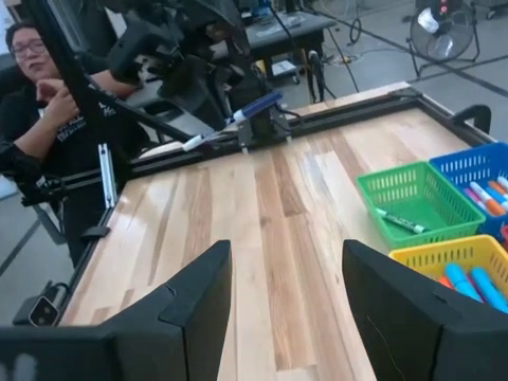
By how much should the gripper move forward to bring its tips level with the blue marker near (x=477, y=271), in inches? Close to 8.7 in.
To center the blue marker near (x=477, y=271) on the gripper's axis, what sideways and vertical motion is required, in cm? It's 23.4 cm right and 15.7 cm down.
